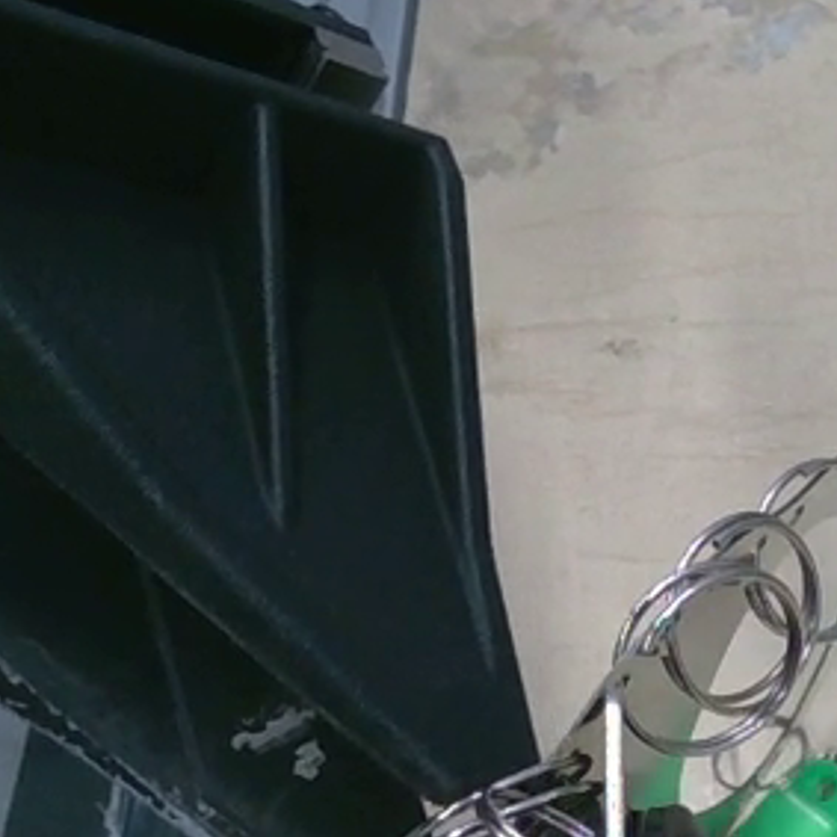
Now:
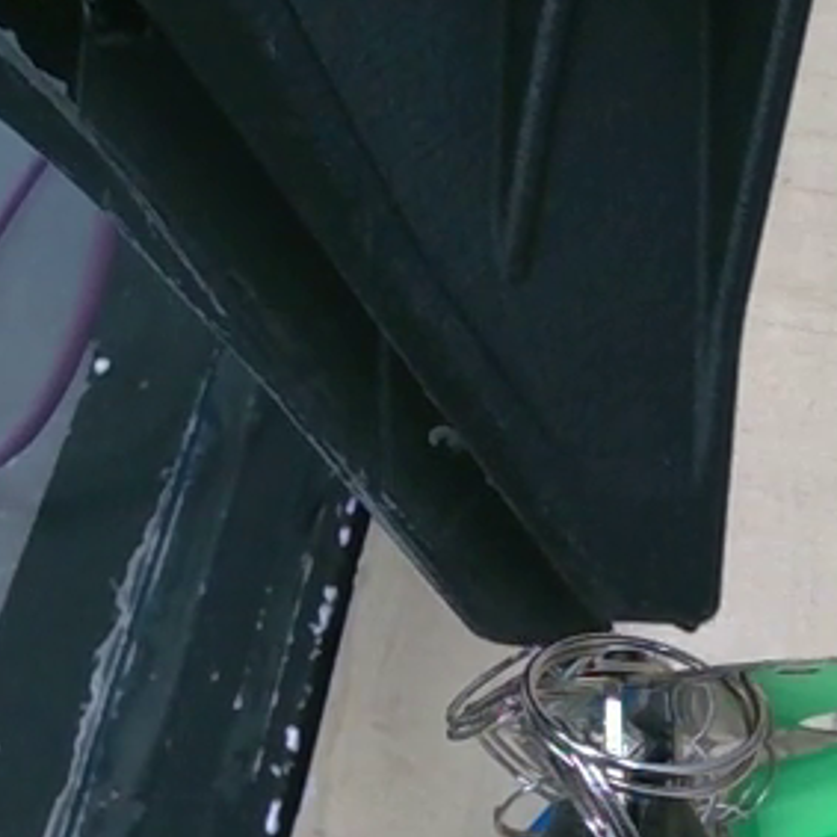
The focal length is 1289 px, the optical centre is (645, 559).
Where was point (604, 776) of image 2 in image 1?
moved
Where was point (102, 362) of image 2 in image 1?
hidden
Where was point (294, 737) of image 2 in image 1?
out of view
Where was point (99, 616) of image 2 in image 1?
out of view
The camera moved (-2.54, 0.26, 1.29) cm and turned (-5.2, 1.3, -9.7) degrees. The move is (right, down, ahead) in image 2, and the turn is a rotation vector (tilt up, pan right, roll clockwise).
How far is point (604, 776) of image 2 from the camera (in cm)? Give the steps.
Same point in image 1: it moved, so can't triangulate
Depth by eye ≈ 12.7 cm
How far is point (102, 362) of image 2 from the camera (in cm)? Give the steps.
Same point in image 1: hidden, so can't triangulate
Depth by eye ≈ 40.9 cm
